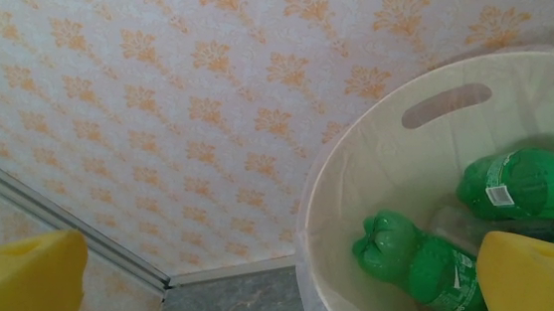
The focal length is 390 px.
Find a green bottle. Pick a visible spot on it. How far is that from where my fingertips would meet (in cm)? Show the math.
Where the fingertips would meet: pixel (284, 250), depth: about 9.3 cm
Green bottle: pixel (401, 255), depth: about 33.9 cm
Forward = object depth - fingertip depth = 33.9 - 9.3 = 24.6 cm
Right of the fingertips: about 10.4 cm
Down from the fingertips: about 9.8 cm
Straight-line distance = sqrt(forward^2 + right^2 + down^2) = sqrt(24.6^2 + 10.4^2 + 9.8^2) = 28.4 cm
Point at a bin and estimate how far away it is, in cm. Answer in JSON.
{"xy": [401, 159], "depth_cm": 41.9}
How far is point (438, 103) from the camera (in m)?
0.39
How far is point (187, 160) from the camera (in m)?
0.62
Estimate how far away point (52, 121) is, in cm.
61.8
